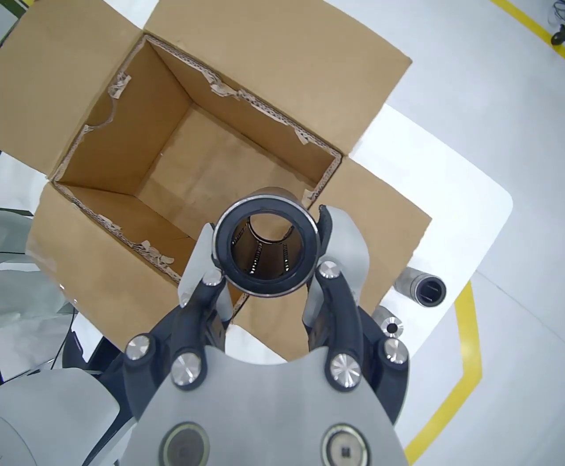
In this picture, how far from the camera is the larger steel cylinder at column 421, row 288? No need to be exact. 0.31 metres.
Does the camera see the spot at pixel column 340, row 248 at a greater distance than the spot at pixel column 273, row 99? No.
How far off is the spot at pixel column 396, row 310 from whoever took this picture? No need to be exact. 0.38 metres.
depth from camera for the spot at pixel column 172, row 99
No need to be exact. 0.35 metres.
Is the distance from the camera to the spot at pixel column 438, row 211 smaller than the distance from the camera to the spot at pixel column 244, row 81? No.
